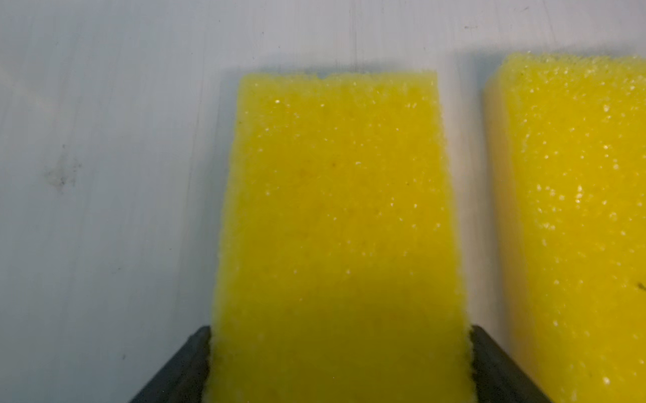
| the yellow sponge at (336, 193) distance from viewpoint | 9.9 cm. |
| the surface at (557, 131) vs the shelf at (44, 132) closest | The surface at (557, 131). |
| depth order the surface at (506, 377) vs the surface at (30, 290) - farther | The surface at (30, 290). |
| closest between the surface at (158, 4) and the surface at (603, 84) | The surface at (603, 84). |
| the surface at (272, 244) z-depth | 9.7 cm. |
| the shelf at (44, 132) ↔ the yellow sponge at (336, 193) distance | 12.2 cm. |
